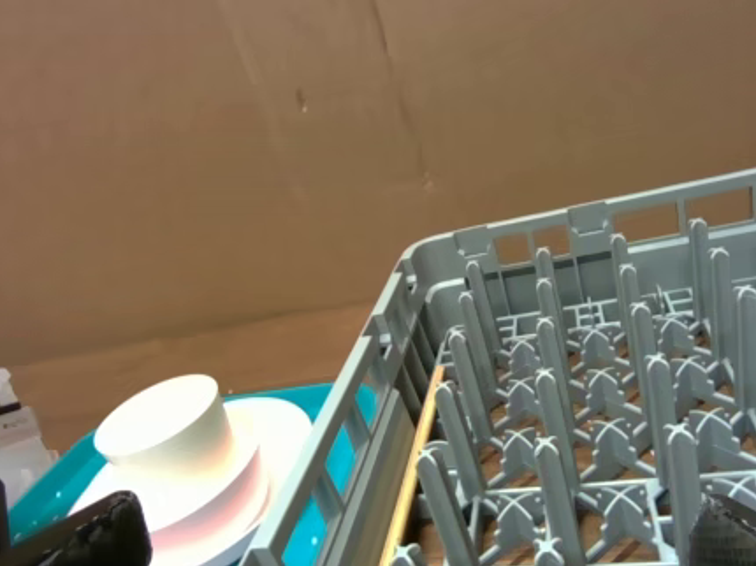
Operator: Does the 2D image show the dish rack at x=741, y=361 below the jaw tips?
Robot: No
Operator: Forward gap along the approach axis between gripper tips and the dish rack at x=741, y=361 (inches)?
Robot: ~8.3 in
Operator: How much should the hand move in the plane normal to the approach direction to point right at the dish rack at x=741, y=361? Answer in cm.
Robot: Right: 18.2 cm / down: 8.7 cm
